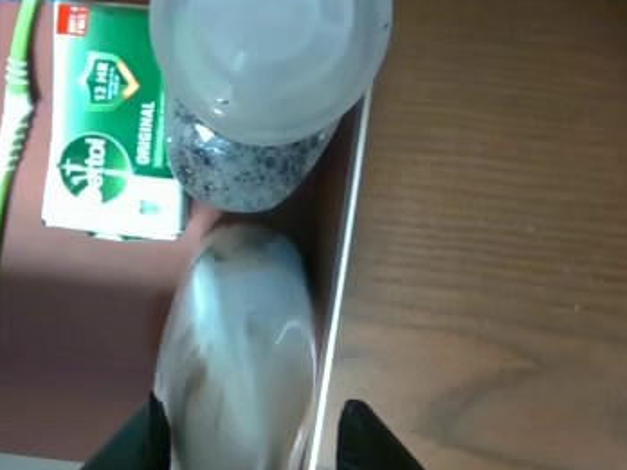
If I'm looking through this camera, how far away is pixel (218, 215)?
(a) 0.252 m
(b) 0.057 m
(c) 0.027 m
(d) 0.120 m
a
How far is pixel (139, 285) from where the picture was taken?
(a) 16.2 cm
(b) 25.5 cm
b
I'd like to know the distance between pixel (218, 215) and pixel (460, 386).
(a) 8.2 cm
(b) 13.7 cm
b
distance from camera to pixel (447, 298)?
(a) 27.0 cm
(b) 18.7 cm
a
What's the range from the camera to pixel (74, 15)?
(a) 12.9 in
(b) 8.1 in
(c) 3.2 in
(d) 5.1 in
b
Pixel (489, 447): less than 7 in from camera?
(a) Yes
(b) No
b
